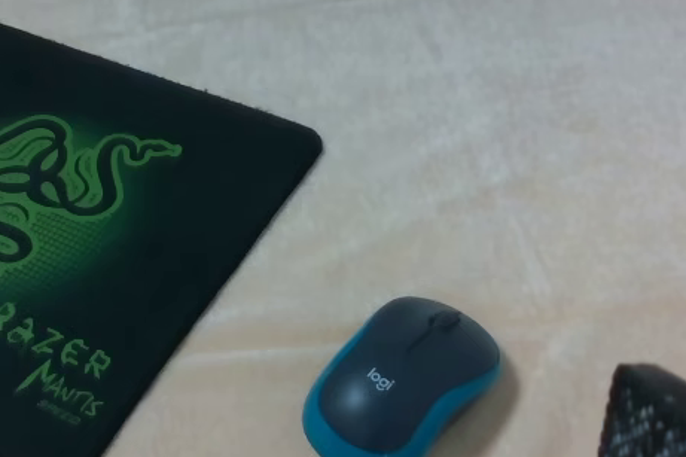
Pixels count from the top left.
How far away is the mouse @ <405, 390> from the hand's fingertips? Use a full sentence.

The separation between the fingertips and the mouse @ <405, 390> measures 26.1 cm.

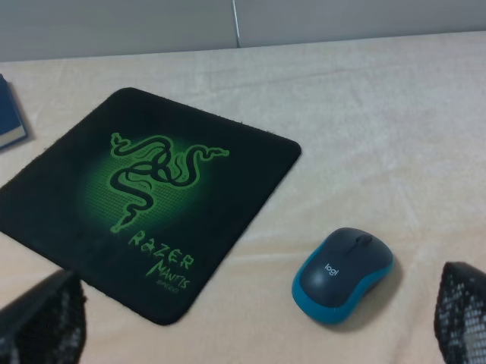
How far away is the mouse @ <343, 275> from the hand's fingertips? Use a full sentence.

The separation between the fingertips and the mouse @ <343, 275> measures 26.1 cm.

